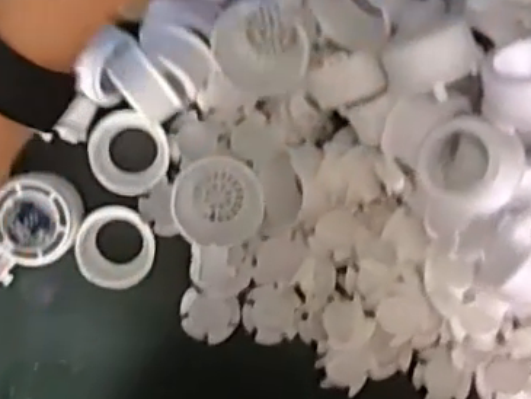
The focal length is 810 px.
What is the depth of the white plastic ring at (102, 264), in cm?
57.1
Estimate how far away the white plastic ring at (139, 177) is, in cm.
56.3
